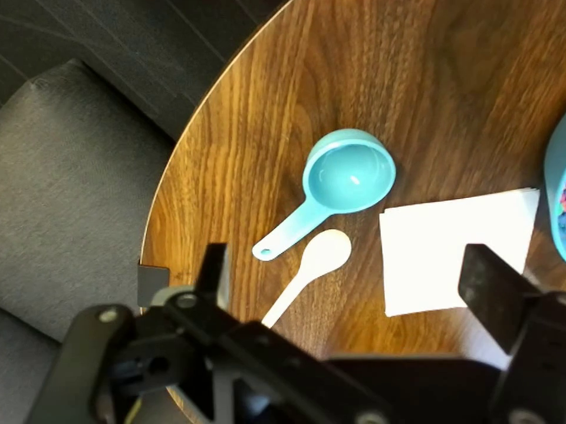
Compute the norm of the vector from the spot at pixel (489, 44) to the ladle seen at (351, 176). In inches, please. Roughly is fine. Around 5 inches
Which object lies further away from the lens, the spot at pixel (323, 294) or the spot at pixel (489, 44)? The spot at pixel (323, 294)
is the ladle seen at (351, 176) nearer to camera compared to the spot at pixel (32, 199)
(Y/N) Y
